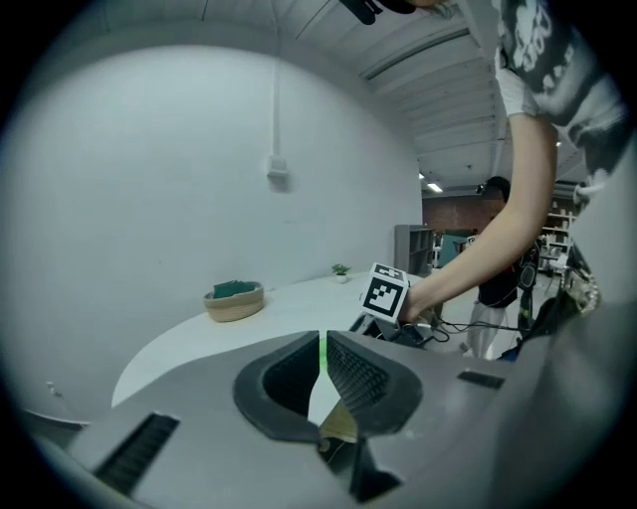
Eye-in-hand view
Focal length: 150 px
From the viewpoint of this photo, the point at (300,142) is 70.3 cm away.
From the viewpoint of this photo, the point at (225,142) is 50.5 cm away.
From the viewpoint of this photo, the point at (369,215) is 108.9 cm away.
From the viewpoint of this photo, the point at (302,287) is 71.6 cm away.
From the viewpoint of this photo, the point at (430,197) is 409.9 cm away.
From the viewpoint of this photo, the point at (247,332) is 39.1 cm away.
